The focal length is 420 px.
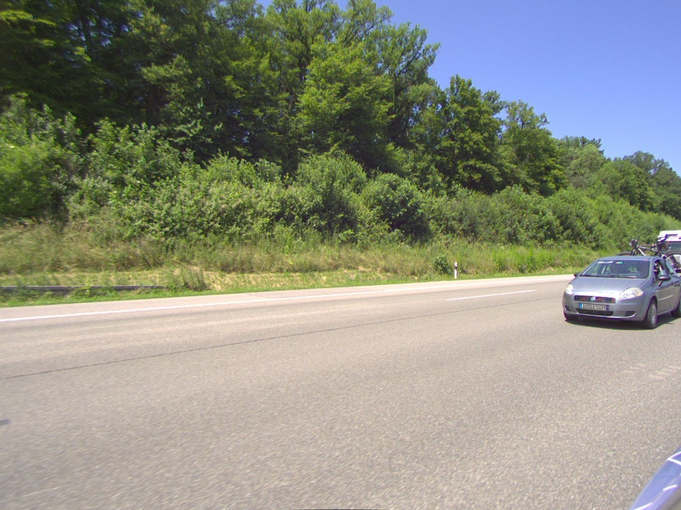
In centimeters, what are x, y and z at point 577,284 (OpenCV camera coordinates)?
(529, 63, 941)

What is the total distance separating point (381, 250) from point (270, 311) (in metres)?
16.8

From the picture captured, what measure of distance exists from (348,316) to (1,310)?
31.2ft

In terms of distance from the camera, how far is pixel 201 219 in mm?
21216

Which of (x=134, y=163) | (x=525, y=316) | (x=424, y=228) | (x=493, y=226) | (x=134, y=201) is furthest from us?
(x=493, y=226)

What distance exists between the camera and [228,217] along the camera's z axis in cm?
2233

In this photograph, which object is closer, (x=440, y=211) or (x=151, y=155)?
(x=151, y=155)

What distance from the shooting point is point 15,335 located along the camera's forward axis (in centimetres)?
787

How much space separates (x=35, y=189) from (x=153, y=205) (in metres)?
4.65

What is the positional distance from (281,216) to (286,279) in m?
4.75

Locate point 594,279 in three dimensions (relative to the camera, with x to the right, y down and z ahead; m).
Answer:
(5.54, 0.52, 9.18)

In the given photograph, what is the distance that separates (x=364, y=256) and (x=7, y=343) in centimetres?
1997

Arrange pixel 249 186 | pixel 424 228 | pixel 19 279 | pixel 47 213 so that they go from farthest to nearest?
pixel 424 228 > pixel 249 186 > pixel 47 213 > pixel 19 279

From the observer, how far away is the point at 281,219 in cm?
2452

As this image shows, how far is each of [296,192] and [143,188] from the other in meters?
8.29

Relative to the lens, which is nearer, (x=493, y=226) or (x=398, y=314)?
(x=398, y=314)

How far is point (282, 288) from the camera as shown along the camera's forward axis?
18.6 meters

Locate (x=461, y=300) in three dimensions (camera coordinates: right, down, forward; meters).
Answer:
(3.89, 1.40, 13.58)

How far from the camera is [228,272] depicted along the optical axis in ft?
65.6

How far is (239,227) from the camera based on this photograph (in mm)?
22249

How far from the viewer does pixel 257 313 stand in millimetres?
10842

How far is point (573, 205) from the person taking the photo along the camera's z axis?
4972 centimetres

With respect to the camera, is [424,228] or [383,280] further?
[424,228]
